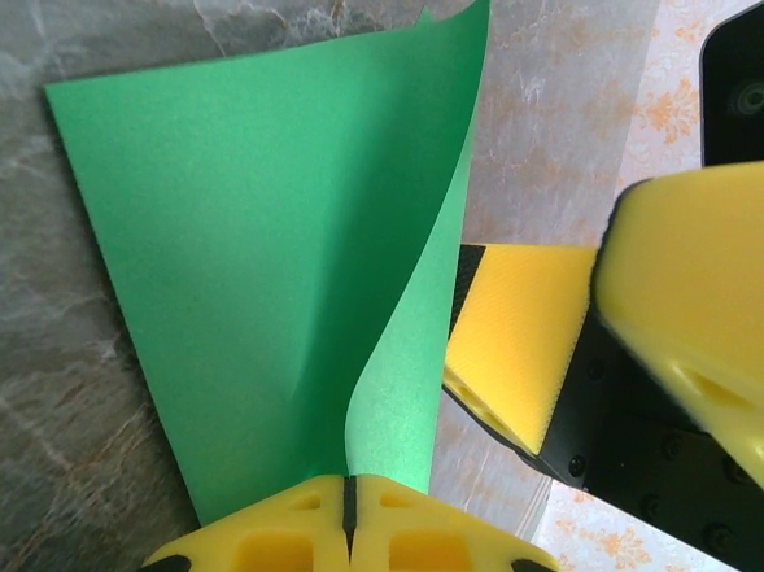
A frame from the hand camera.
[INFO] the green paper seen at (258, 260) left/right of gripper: left
